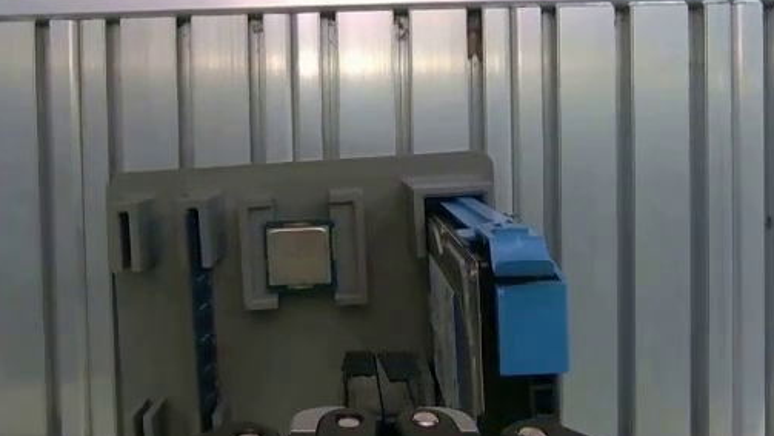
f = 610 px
Q1. Looking at the picture, what's the actual width of the small square silver chip?
a) 0.034 metres
b) 0.063 metres
A1. a

Q2. Compute the norm of the vector from the ribbed metal table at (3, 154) to the small square silver chip at (296, 254).
a) 0.175 metres
b) 0.090 metres
A2. a

Q3. Depth of the ribbed metal table from the viewer?
a) 0.340 metres
b) 0.725 metres
A3. a

Q4. How far away from the viewer does the small square silver chip sit?
a) 0.315 metres
b) 0.579 metres
A4. a

